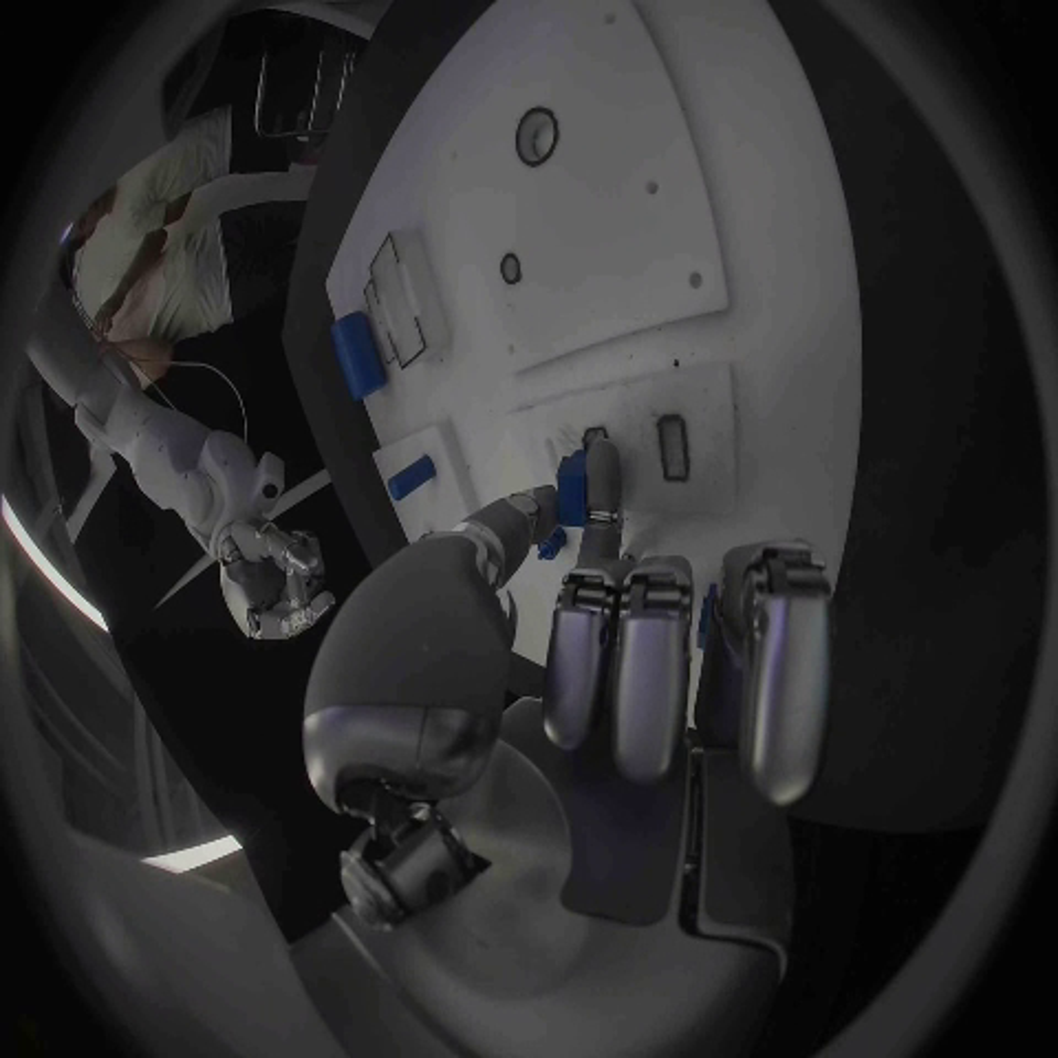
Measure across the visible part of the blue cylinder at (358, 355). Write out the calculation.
Real span: about 6.1 cm
Opposite edges: (346, 315), (369, 393)
Span in pixels = sqrt((369 - 346)^2 + (393 - 315)^2) = 81 px
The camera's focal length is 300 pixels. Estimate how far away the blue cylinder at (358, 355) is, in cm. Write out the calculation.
Distance = focal length * real span / span in pixels = 300 * 6.1 / 81 = 22.6 cm
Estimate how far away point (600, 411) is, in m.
0.130
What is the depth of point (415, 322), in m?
0.161
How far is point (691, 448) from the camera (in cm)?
11.1
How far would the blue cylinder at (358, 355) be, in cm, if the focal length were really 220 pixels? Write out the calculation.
Distance = focal length * real span / span in pixels = 220 * 6.1 / 81 = 16.6 cm
